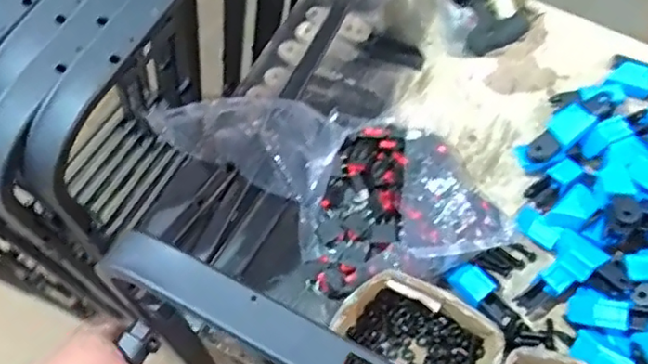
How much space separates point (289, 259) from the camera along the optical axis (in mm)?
707

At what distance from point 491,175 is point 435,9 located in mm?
264

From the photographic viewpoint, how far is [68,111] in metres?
0.445

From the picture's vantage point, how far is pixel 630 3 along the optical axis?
203.8cm

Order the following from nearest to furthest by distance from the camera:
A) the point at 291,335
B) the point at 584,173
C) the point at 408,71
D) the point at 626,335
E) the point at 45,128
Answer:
1. the point at 291,335
2. the point at 45,128
3. the point at 626,335
4. the point at 584,173
5. the point at 408,71

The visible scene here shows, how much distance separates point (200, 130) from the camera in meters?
0.757

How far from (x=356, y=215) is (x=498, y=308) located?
19.3 cm

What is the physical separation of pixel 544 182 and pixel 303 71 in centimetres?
34.0

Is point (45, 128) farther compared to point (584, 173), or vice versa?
point (584, 173)

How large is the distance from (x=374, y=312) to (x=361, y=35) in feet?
1.300

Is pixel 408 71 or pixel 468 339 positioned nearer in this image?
pixel 468 339

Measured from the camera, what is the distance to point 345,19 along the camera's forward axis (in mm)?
843

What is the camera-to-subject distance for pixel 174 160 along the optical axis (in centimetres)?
75.5

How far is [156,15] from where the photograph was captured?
47.5cm

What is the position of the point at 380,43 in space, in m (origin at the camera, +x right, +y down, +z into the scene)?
(0.076, -0.187, 0.813)

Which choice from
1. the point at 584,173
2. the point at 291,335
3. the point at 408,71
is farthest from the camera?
the point at 408,71

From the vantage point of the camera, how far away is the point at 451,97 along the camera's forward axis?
31.38 inches

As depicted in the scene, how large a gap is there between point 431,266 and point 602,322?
0.185m

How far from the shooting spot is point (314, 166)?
680mm

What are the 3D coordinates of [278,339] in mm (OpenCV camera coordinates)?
(-27, 91, 349)

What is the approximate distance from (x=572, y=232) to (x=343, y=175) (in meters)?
0.269

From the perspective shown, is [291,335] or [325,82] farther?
[325,82]

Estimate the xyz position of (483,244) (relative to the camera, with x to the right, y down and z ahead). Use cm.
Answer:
(17.8, 7.0, 67.4)
